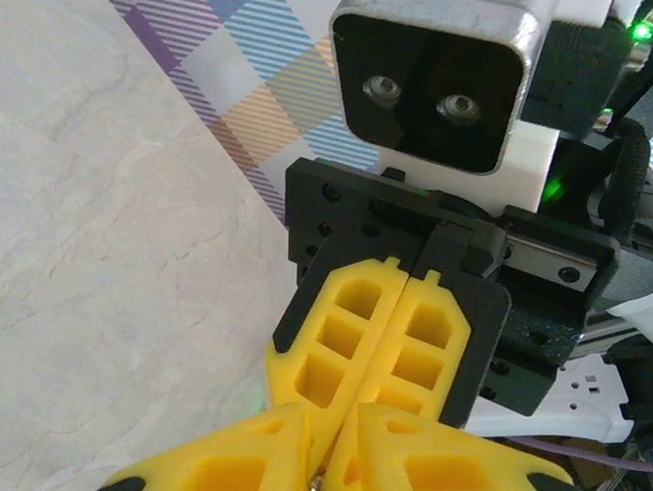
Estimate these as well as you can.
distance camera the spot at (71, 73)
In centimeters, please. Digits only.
47.2
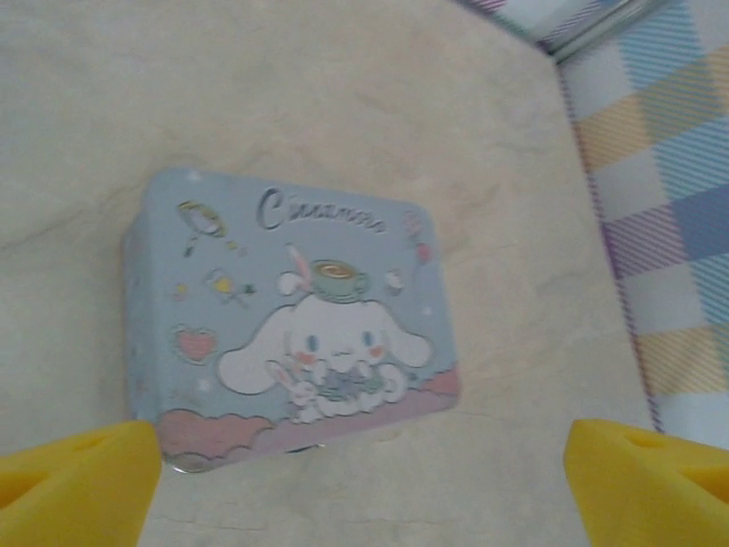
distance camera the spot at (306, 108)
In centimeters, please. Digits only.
35.4
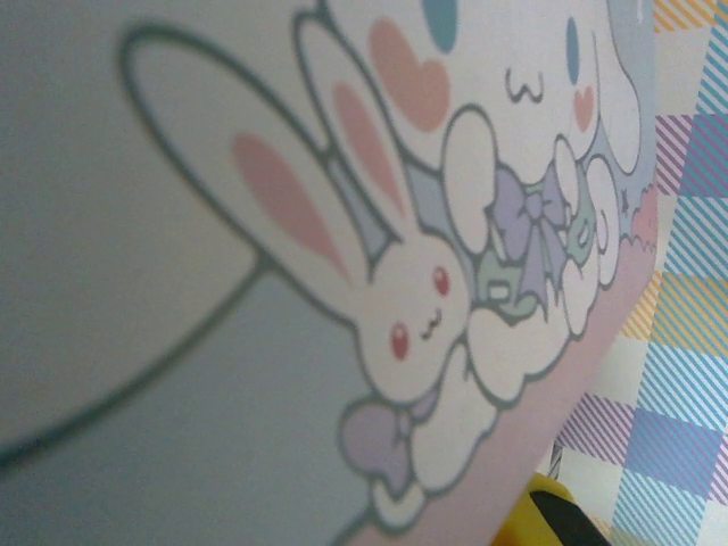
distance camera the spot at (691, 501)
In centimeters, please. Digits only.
53.7
